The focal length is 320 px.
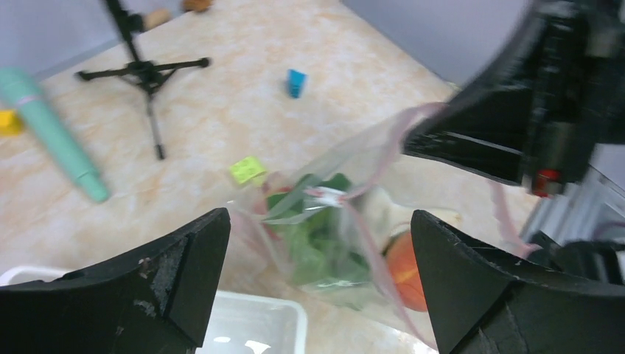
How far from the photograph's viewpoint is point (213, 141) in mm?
490

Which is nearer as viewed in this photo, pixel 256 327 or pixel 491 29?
pixel 256 327

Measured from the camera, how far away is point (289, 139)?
51.8cm

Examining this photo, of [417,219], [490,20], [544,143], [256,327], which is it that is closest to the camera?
[417,219]

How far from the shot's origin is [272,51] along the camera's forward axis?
0.592 m

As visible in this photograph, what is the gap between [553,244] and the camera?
20.27 inches

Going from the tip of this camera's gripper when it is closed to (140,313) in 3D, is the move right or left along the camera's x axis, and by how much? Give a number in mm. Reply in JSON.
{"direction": "left", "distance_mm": 43}

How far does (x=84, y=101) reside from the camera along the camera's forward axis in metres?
0.478

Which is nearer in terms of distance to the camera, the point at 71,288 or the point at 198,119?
the point at 71,288

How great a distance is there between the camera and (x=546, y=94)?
0.148 meters

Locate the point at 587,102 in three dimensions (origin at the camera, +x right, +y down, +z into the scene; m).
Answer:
(0.116, -0.032, 0.136)

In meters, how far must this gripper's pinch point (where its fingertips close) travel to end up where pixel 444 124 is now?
0.108

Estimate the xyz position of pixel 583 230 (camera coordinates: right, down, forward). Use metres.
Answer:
(0.462, 0.093, 0.547)

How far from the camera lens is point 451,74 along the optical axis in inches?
27.17

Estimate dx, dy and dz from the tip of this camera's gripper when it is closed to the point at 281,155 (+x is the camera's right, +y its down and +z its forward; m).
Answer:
(-0.056, -0.054, 0.353)

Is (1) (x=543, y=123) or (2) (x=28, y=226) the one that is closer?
(1) (x=543, y=123)

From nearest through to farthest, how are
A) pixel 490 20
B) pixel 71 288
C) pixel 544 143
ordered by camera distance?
pixel 71 288, pixel 544 143, pixel 490 20

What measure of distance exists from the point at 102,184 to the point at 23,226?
100mm

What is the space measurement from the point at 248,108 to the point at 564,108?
0.450m

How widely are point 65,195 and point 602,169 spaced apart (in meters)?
0.909

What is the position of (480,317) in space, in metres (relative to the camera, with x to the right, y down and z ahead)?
(0.044, 0.037, 0.084)

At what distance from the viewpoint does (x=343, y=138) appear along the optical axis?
53.8 cm

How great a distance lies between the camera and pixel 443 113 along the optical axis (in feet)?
0.654

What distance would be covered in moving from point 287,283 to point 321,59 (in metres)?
0.412

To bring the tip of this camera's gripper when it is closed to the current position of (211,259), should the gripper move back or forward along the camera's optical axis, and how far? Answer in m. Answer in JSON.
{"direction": "back", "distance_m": 0.023}

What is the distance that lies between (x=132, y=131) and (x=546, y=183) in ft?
1.659

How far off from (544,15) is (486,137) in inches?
2.91
